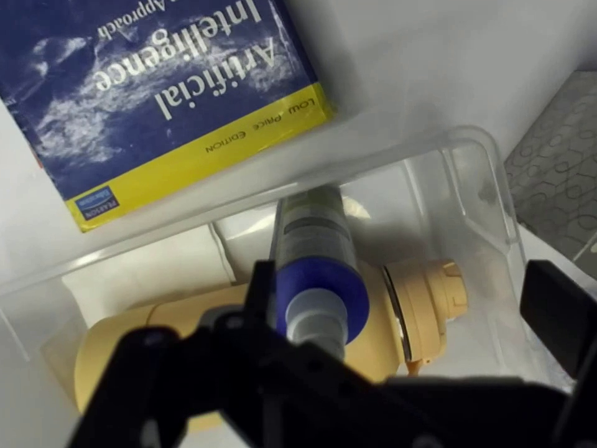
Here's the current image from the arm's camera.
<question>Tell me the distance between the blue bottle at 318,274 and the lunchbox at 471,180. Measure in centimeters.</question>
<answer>My estimate is 12.5 centimeters.</answer>
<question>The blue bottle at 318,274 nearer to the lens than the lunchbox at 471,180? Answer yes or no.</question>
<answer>Yes</answer>
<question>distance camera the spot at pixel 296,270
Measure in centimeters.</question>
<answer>It's 19.9 centimeters away.</answer>
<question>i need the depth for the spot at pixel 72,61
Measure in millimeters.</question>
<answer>The spot at pixel 72,61 sits about 273 millimeters away.</answer>
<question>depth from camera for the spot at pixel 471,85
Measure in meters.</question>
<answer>About 0.312 meters.</answer>
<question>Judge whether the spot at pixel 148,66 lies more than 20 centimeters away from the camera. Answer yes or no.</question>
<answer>Yes</answer>
